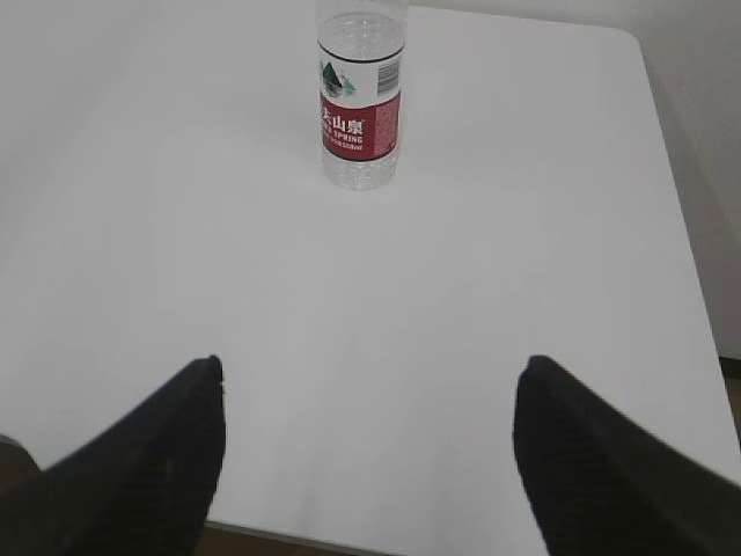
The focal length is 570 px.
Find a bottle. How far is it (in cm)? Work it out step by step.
Pixel: (360, 99)
Endpoints: (320, 94), (400, 94)
Apparent size = 400 - 320 = 80 px
Actual size ≈ 6.0 cm
Distance from the camera = focal length * actual size / apparent size = 570 * 6.0 / 80 = 42.8 cm
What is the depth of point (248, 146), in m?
0.512
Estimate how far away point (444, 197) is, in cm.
48.3
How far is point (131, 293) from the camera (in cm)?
40.8
